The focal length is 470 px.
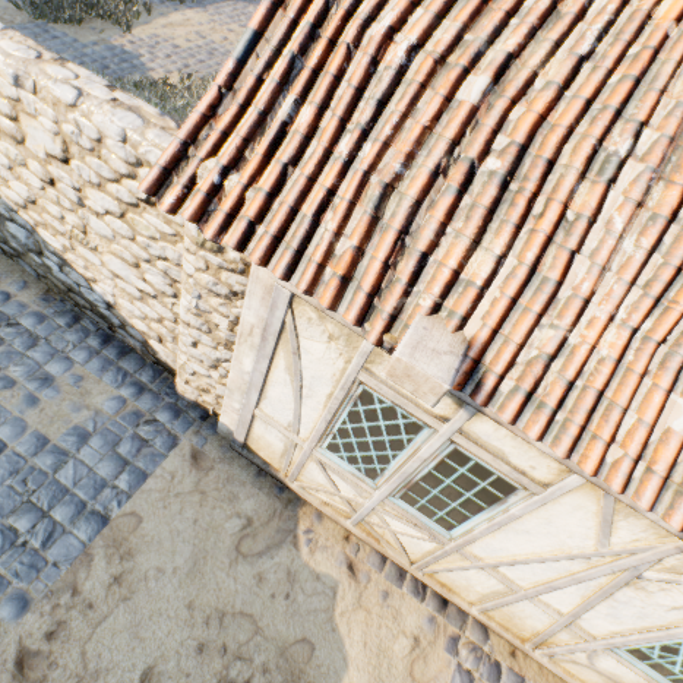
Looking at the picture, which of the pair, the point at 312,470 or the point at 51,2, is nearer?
the point at 312,470

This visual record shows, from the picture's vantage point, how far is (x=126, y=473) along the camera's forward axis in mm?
4983

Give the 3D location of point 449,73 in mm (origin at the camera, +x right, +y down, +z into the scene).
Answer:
(696, -1726, 2825)

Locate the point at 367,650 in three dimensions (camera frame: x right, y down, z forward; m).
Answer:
(0.26, 2.87, 4.74)

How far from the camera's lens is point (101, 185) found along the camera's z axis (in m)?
3.95

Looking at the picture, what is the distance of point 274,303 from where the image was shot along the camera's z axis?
11.0ft

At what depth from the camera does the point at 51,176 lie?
426 cm

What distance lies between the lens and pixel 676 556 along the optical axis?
3.13 meters

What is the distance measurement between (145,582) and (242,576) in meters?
0.86

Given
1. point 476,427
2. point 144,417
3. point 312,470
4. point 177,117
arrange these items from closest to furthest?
point 476,427, point 312,470, point 144,417, point 177,117

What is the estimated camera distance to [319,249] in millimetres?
2985

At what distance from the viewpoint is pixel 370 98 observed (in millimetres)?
2904

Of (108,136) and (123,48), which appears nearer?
(108,136)

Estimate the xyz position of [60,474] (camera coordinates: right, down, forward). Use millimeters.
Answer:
(-2741, 1268, 4812)

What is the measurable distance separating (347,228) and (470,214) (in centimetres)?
79

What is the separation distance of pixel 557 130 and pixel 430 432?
2.22 meters

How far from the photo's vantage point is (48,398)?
5.17 m

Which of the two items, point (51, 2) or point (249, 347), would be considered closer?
point (249, 347)

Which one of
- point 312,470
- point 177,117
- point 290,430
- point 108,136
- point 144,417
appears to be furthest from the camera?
point 177,117

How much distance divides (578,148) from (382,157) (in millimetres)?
1219

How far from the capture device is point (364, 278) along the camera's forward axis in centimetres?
297

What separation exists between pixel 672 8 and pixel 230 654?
19.4 feet

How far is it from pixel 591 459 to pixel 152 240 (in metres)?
3.75
